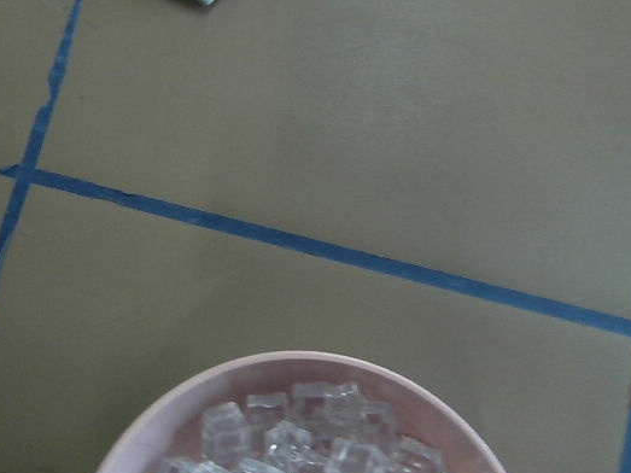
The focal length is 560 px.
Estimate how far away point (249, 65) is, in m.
0.353
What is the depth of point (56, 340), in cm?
33.7
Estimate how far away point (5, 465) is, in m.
0.329
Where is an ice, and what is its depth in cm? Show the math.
Position in the image: (225, 425)
Opposite edges: (226, 403), (226, 467)
Span in the image = 467 − 403 = 64 px
Real span ≈ 3.1 cm
Distance from the camera = focal length × real span ÷ span in the image = 560 × 3.1 ÷ 64 = 27.1 cm
